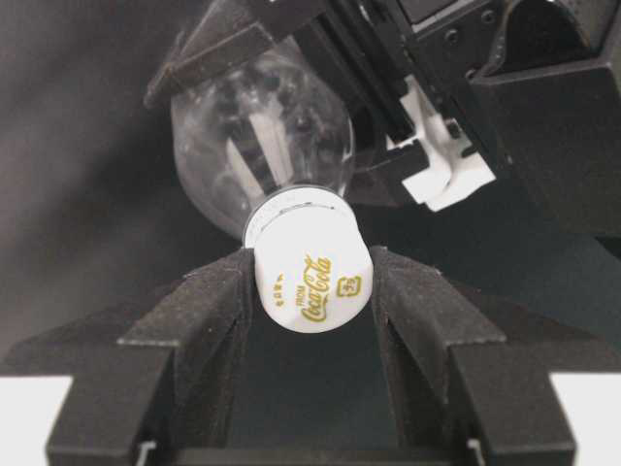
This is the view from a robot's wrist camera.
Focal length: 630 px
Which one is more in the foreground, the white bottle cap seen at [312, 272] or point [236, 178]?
The white bottle cap seen at [312, 272], it seems.

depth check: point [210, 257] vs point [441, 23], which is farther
The more distant is point [210, 257].

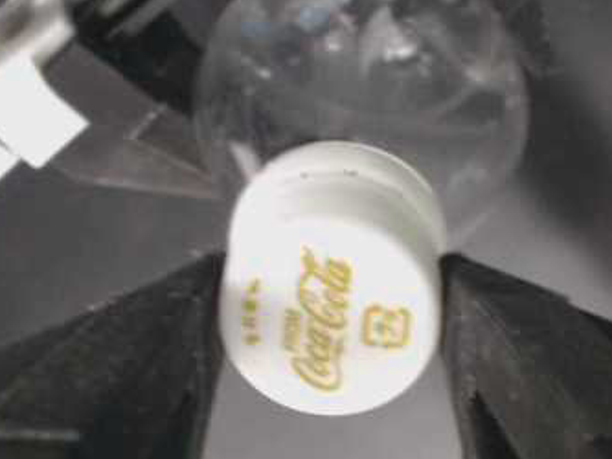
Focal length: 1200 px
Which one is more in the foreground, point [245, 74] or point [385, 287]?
Point [385, 287], it seems.

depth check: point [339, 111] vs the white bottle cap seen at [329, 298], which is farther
The more distant is point [339, 111].

